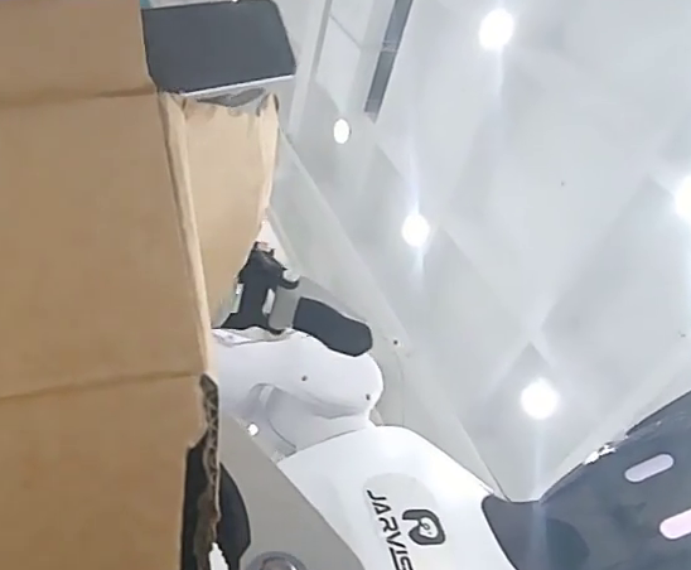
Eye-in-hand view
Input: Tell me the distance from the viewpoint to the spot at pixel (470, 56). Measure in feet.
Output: Depth: 18 feet.
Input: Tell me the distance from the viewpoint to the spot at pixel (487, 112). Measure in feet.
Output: Depth: 18 feet.
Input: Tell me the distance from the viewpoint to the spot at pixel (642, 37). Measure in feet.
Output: Depth: 15 feet.
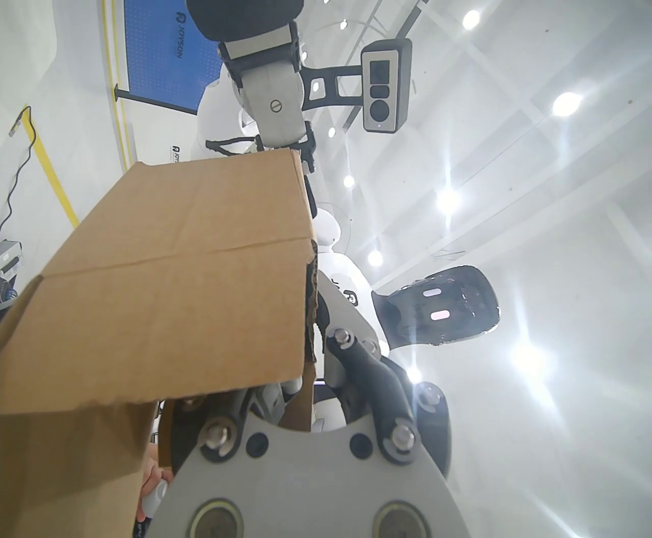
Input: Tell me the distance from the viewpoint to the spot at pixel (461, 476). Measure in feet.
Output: Depth: 12 feet.
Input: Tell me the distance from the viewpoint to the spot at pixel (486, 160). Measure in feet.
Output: Depth: 12 feet.
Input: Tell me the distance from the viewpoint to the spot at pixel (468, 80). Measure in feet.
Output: Depth: 12 feet.
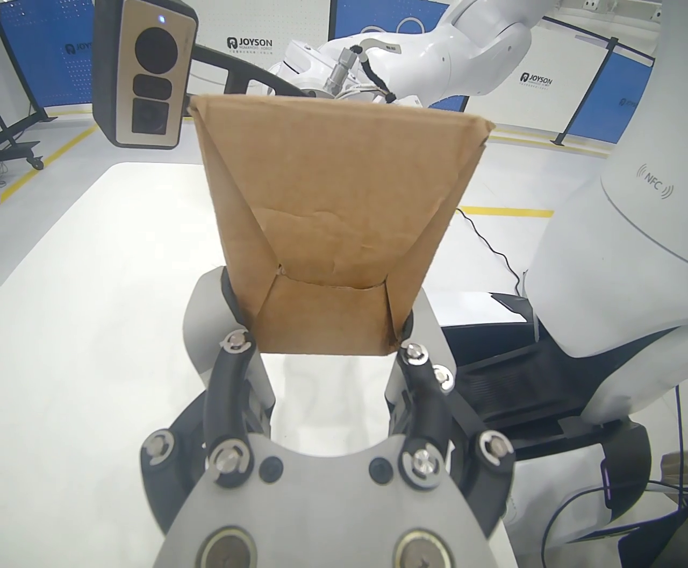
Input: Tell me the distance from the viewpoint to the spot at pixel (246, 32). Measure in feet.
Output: Depth: 7 feet.
